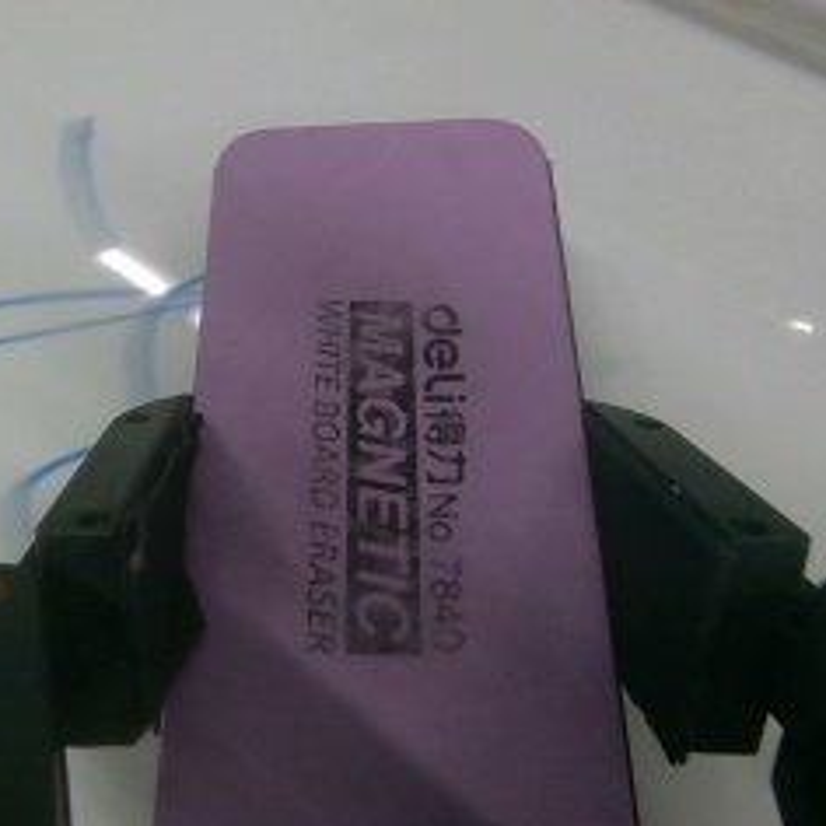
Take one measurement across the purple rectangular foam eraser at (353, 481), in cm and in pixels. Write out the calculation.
True size ≈ 4.3 cm
Opposite edges: (194, 481), (586, 481)
Size in pixels = 586 - 194 = 392 px
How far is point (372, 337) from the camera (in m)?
0.089
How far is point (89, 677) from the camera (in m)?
0.071
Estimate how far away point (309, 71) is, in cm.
16.0
